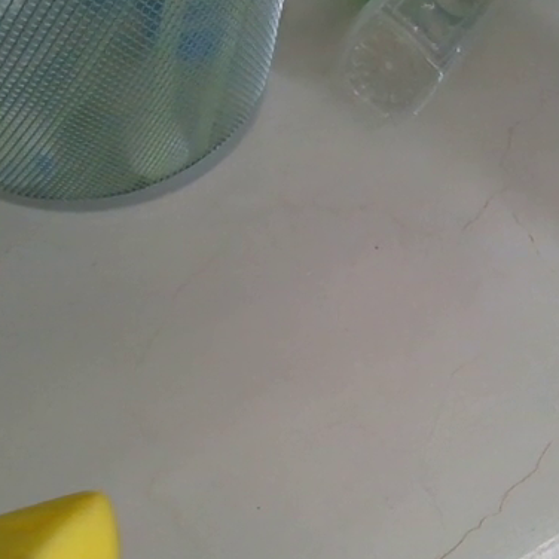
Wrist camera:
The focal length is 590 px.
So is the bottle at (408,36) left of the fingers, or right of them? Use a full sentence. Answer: To line up with the bottle at (408,36), the gripper must shift right.
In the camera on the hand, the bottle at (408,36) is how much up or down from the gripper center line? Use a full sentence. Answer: The gripper's vertical error to the bottle at (408,36), expressed in its own frame, is 6.5cm up.
